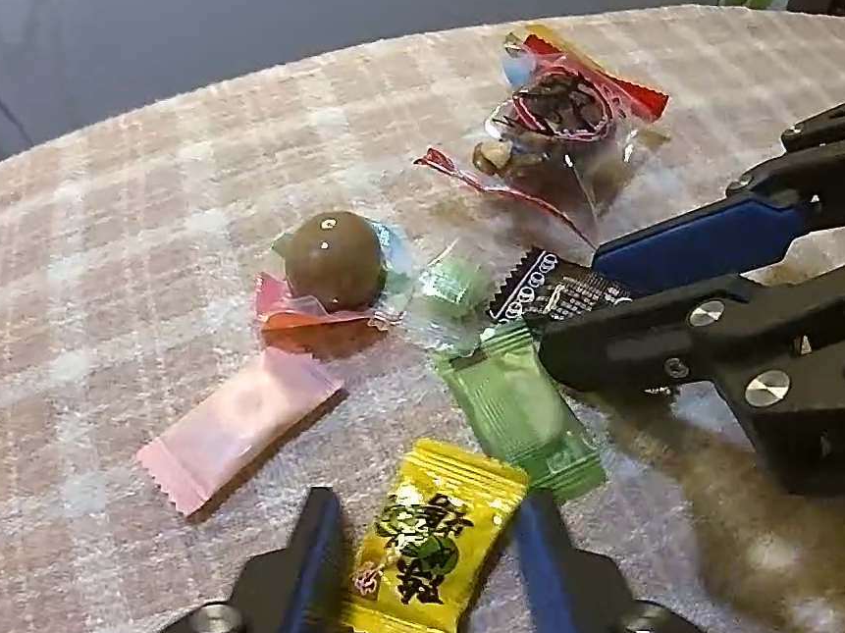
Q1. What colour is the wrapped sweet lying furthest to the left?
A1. Pink

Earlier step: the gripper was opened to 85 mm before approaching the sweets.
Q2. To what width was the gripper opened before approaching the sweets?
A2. 85 mm

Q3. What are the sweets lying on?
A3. A checked cloth

Q4. The green packet near column 522, row 411 length, in m? Tell me briefly.
A4. It's 0.040 metres long.

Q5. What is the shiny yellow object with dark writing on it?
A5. A wrapped sweet

